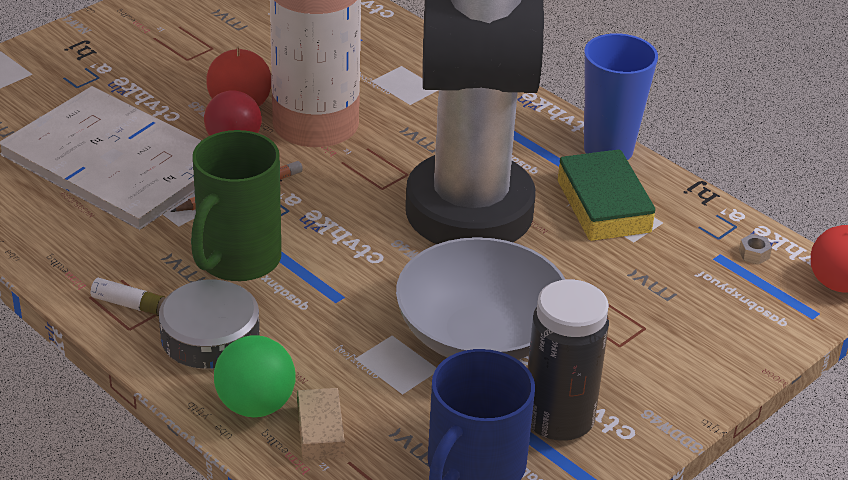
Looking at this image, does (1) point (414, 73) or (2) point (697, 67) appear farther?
(2) point (697, 67)

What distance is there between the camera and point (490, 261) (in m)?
1.51

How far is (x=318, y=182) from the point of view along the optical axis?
163.7 centimetres

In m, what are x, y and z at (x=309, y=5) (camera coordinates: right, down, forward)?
(-0.107, -0.220, 1.578)

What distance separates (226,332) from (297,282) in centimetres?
12.5

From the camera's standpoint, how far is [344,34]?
1.61 meters

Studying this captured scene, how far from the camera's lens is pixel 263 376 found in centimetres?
134.4

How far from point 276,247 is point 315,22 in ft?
0.74

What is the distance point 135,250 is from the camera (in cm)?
154.7

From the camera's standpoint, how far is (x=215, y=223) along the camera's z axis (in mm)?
1481

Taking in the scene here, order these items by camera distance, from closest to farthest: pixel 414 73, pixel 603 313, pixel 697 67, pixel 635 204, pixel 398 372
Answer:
pixel 603 313
pixel 398 372
pixel 635 204
pixel 414 73
pixel 697 67

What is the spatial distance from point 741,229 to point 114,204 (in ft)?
1.95

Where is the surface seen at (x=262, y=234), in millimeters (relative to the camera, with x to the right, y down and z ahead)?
(-144, -5, 1495)

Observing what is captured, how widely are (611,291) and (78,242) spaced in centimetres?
49.2

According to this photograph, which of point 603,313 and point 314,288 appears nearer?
point 603,313

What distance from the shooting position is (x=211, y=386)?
1.41 metres

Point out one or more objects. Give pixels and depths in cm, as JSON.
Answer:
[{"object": "mug", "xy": [480, 396], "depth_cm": 136.5}, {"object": "jar", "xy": [567, 358], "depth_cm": 131.3}]

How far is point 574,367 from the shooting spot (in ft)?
4.33
